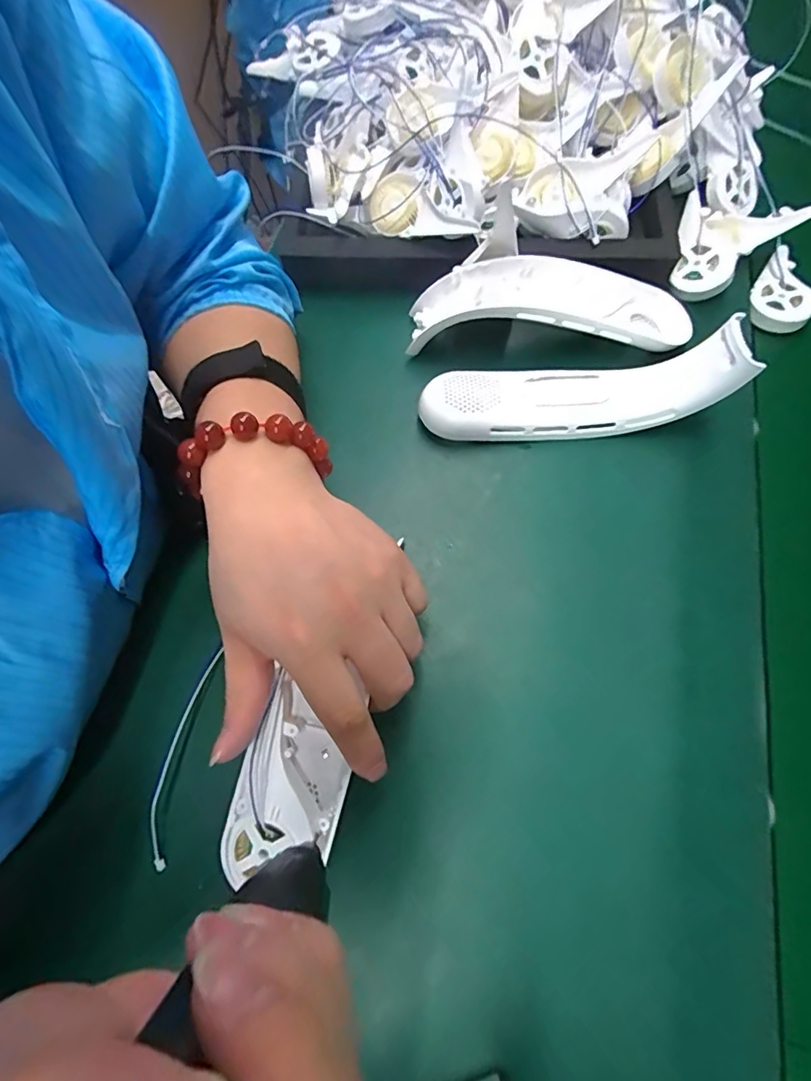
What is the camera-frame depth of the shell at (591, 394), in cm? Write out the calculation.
Edge pixels: (426, 429), (762, 363)
Real span parallel to the image plane ≈ 22.4 cm
Apparent span = √((762 - 426)² + (429 - 363)²) = 342 px
Focal length ≈ 510 px
Depth = focal length × real span / apparent span = 510 × 22.4 / 342 = 33.4 cm
